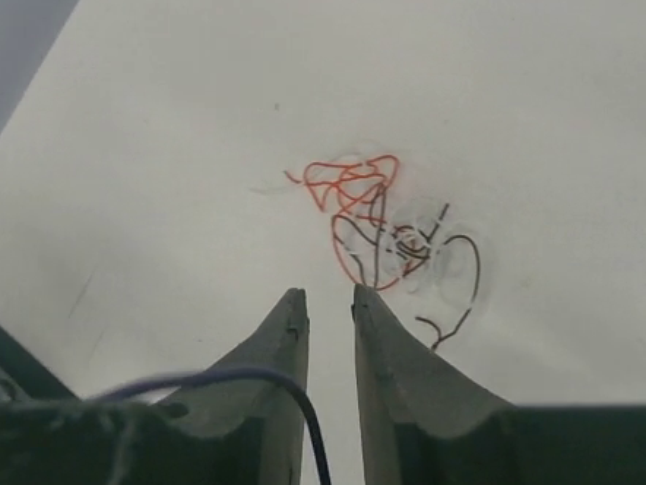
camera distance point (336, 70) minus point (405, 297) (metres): 0.067
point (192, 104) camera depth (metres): 0.478
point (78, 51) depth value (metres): 0.559
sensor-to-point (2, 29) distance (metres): 0.604
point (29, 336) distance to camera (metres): 0.484
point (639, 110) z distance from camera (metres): 0.331
